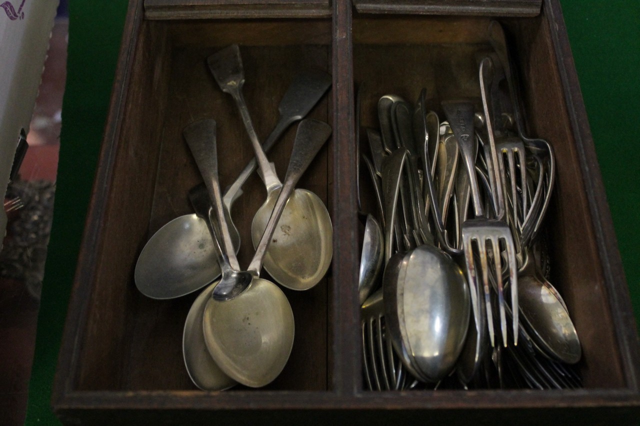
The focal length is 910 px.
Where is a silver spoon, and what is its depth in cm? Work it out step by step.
Location: (427, 308)
Opposite edges: (421, 95), (432, 381)
Size in pixels = sqrt((432 - 421)**2 + (381 - 95)**2) = 286 px
Real size ~ 19.0 cm
Distance from the camera = focal length * real size / size in pixels = 910 * 19.0 / 286 = 60.5 cm
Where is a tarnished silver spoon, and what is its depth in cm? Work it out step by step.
Location: (301, 210)
Opposite edges: (221, 50), (315, 284)
Size in pixels = sqrt((315 - 221)**2 + (284 - 50)**2) = 252 px
Real size ~ 19.1 cm
Distance from the camera = focal length * real size / size in pixels = 910 * 19.1 / 252 = 69.0 cm
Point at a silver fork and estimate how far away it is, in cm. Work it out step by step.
Location: (490, 234)
Opposite edges: (485, 60), (493, 344)
Size in pixels = sqrt((493 - 485)**2 + (344 - 60)**2) = 284 px
Real size ~ 19.4 cm
Distance from the camera = focal length * real size / size in pixels = 910 * 19.4 / 284 = 62.2 cm
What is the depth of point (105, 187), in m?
0.61
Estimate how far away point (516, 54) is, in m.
0.74
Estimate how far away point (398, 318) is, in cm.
60.1
